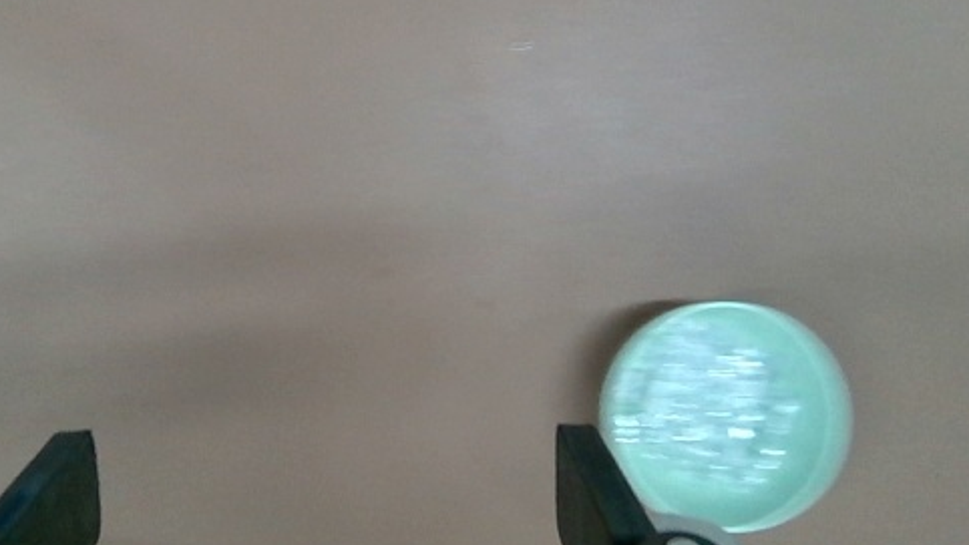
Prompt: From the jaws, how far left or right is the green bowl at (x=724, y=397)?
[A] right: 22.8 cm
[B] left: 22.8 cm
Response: A

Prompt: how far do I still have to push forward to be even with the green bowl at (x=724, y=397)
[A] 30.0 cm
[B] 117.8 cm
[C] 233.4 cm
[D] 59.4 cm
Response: A

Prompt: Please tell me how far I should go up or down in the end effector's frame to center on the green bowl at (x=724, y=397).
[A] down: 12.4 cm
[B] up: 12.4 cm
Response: A

